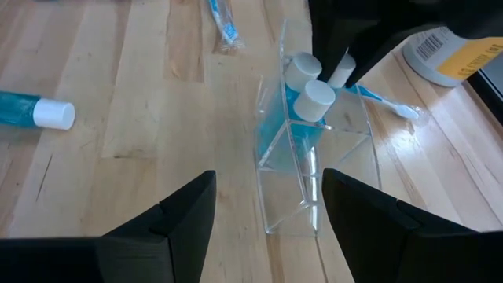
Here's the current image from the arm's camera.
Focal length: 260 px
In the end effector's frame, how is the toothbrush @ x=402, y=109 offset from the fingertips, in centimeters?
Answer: Right by 18.3 cm / down by 2.3 cm / forward by 22.1 cm.
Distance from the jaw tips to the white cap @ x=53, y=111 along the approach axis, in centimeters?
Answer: 9.6 cm.
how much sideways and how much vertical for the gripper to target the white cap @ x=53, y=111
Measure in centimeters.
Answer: Left by 16.4 cm / up by 0.7 cm.
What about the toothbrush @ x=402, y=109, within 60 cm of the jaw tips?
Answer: Yes.
